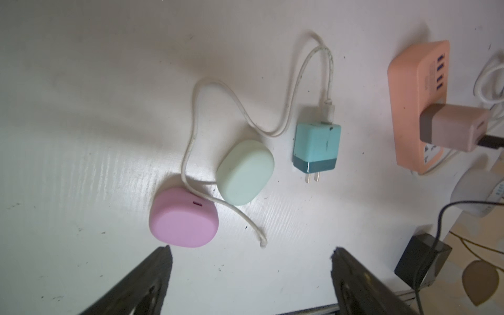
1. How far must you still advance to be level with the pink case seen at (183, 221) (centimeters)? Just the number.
4.2
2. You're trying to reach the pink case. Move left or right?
left
